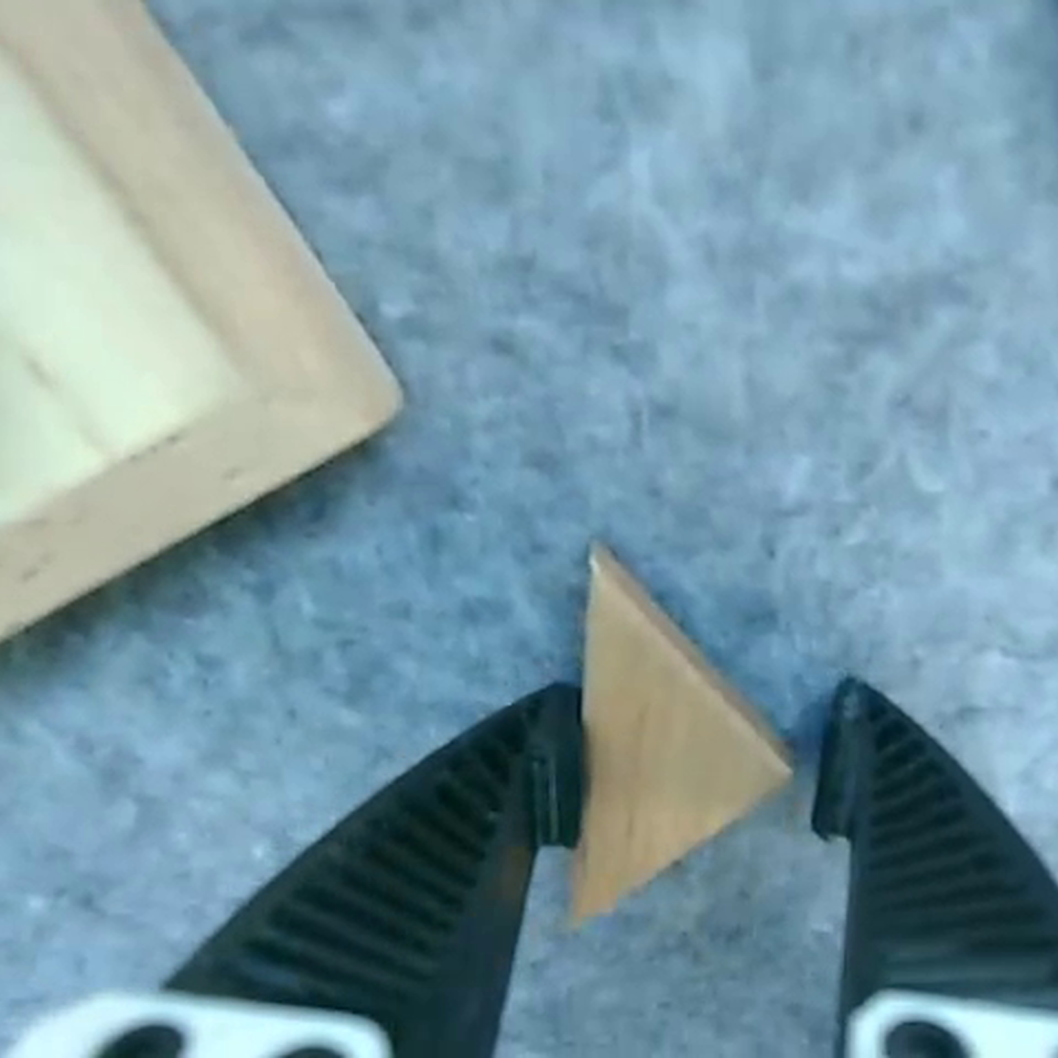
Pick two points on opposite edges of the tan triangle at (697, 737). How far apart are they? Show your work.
Real size ~ 2.2 cm
Edge pixels: (585, 731), (781, 742)
Size in the image = sqrt((781 - 585)**2 + (742 - 731)**2) = 196 px
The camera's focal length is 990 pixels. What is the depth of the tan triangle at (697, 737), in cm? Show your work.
Depth = focal length * real size / size in the image = 990 * 2.2 / 196 = 11.1 cm
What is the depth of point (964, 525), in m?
0.109
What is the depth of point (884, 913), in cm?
8.6
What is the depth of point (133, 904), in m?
0.130
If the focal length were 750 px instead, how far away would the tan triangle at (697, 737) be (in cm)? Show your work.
Depth = focal length * real size / size in the image = 750 * 2.2 / 196 = 8.4 cm
